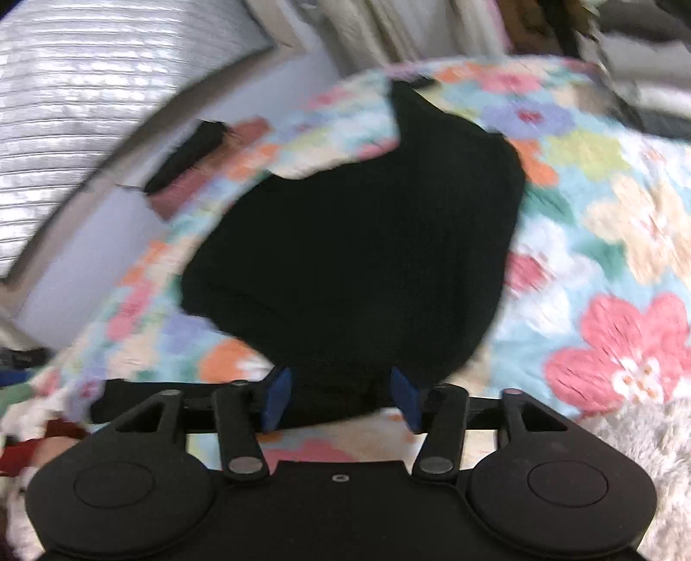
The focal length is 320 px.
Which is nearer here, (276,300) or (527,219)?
(527,219)

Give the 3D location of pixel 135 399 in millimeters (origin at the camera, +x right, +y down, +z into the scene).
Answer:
(-280, 144, 362)

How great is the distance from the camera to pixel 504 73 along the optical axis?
0.547 meters

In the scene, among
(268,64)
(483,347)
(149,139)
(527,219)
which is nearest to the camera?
(483,347)

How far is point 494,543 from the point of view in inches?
1.36

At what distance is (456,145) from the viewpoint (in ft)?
1.328

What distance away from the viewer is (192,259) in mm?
535

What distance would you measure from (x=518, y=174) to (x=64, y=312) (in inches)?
52.23

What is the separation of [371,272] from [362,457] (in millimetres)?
183

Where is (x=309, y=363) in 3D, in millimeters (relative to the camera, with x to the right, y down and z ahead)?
(-26, 63, 290)

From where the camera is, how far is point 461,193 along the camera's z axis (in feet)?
1.115

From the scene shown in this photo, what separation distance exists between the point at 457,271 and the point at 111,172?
1.150 metres

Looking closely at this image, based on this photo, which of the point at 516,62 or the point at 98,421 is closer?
the point at 98,421

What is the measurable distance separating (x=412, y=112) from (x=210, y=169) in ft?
2.005

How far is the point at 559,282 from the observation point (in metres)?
0.229

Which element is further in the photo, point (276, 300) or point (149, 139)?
point (149, 139)

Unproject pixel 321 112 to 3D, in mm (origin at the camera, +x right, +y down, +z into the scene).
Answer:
(-45, -525, 807)

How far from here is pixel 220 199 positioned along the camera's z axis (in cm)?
67.8

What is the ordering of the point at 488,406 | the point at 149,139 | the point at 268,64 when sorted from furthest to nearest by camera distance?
the point at 268,64
the point at 149,139
the point at 488,406

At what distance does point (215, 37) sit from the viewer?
2.828 ft

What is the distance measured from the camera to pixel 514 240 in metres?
0.276

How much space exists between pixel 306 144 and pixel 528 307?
1.983 feet

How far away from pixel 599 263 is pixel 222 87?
137.1 cm
